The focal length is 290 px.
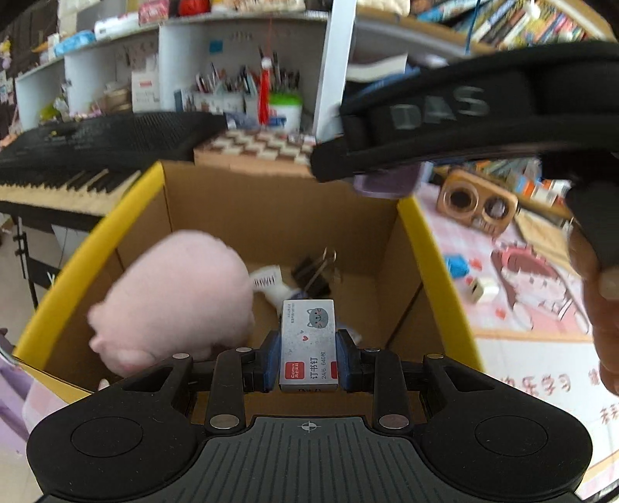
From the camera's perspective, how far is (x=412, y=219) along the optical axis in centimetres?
22.1

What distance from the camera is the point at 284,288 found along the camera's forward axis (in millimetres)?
257

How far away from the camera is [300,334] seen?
0.141 metres

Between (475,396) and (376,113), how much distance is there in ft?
0.258

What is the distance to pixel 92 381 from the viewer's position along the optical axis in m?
0.146

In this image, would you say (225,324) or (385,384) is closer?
(385,384)

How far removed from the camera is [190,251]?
0.154m

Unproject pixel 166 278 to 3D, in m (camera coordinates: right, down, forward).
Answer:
(-0.077, 0.006, 0.142)

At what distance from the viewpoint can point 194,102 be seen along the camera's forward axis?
631 mm

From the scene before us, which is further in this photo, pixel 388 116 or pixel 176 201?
pixel 176 201

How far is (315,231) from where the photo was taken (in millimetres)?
281

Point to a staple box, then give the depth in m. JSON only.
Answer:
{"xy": [308, 344], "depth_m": 0.137}

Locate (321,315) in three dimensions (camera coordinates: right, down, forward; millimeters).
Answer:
(6, 25, 148)

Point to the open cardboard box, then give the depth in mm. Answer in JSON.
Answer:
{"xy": [420, 248], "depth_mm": 202}

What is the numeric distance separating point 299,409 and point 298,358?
0.315ft

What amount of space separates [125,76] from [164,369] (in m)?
1.108

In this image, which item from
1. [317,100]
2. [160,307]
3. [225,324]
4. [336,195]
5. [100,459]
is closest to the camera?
[100,459]

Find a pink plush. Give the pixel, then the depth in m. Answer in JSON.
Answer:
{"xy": [174, 302], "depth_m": 0.138}

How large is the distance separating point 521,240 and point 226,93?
2.452 ft

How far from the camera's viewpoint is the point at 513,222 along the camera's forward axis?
0.495m
